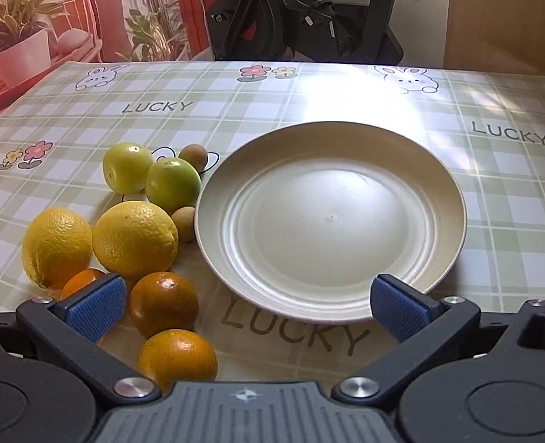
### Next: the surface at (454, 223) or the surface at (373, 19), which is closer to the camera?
surface at (454, 223)

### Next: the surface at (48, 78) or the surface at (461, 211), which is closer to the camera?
surface at (461, 211)

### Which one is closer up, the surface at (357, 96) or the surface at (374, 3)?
surface at (357, 96)

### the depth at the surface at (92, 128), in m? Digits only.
0.411

